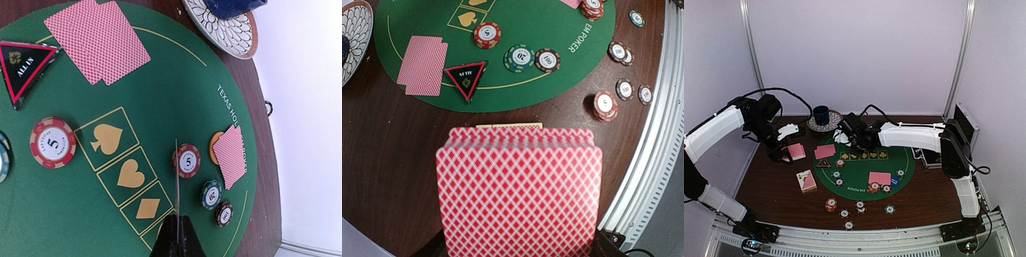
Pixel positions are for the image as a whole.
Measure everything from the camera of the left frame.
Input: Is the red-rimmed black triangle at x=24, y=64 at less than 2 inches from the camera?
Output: no
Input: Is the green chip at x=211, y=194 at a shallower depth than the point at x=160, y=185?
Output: no
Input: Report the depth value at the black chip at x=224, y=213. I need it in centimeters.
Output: Estimated at 25.5 centimeters.
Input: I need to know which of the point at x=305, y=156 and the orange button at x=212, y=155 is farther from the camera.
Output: The point at x=305, y=156 is the more distant one.
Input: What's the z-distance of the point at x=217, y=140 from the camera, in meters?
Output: Estimated at 0.256 meters.
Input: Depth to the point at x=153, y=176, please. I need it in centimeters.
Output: The depth is 19.6 centimeters.
